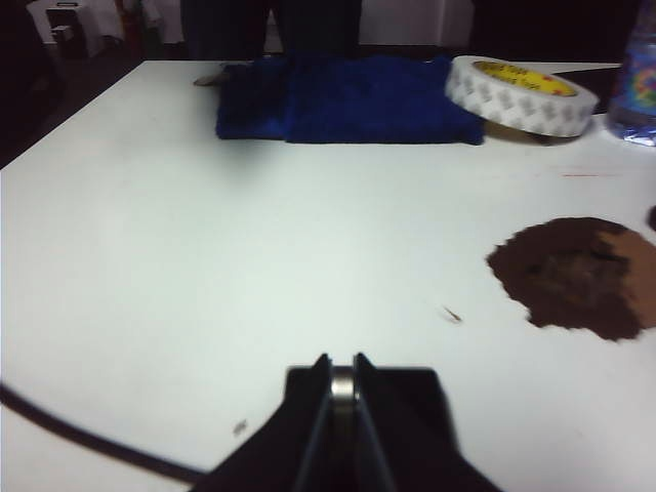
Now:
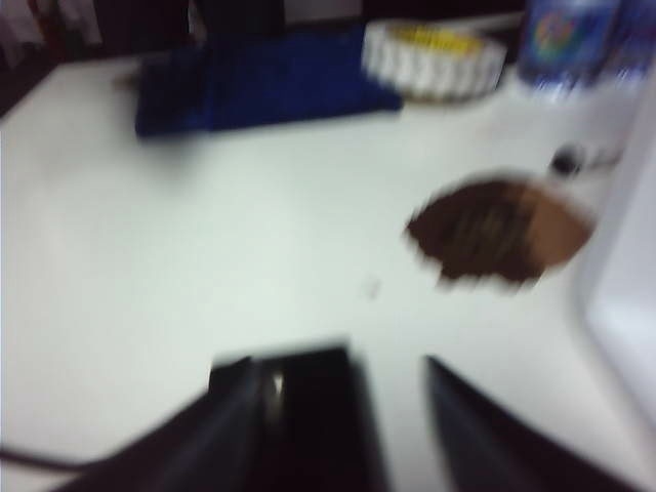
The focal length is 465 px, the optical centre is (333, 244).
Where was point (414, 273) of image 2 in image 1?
[498, 306]
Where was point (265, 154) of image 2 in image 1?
[341, 166]
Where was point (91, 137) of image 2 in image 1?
[169, 128]
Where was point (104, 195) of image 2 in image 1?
[176, 182]
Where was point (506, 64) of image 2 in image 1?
[595, 112]
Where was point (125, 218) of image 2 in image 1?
[196, 207]
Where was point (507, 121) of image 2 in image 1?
[596, 169]
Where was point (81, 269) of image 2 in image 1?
[148, 249]
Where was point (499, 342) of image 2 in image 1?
[596, 397]
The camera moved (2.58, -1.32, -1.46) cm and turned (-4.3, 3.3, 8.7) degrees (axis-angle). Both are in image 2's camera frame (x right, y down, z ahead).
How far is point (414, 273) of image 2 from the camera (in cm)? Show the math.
Match in image 1: (498, 306)
Lens distortion: small
Without the rotation = (498, 306) rotated by (4.3, -3.3, -8.7) degrees = (472, 247)
Disparity in x = 472 - 414 = 58 px
Pixels from centre = 472 - 333 = 139 px
Depth = (focal length * move right - pixels from centre * move ahead) / disparity = (465 * 2.58 - 139 * (-1.46)) / 58 = (1199.7 - (-202.94)) / 58 = 1402.64 / 58 = 24.2 cm
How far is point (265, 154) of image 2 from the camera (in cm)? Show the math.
Match in image 1: (341, 166)
Lens distortion: small
Without the rotation = (341, 166) rotated by (4.3, -3.3, -8.7) degrees = (299, 131)
Disparity in x = 299 - 265 = 34 px
Pixels from centre = 299 - 333 = -34 px
Depth = (focal length * move right - pixels from centre * move ahead) / disparity = (465 * 2.58 - (-34) * (-1.46)) / 34 = (1199.7 - 49.64) / 34 = 1150.06 / 34 = 33.8 cm
